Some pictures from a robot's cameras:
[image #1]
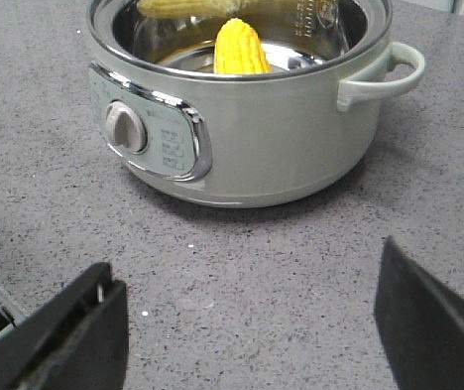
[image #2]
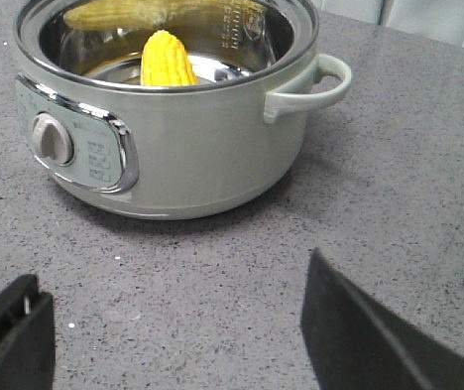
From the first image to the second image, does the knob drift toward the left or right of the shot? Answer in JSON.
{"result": "left"}
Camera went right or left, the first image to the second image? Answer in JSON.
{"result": "right"}
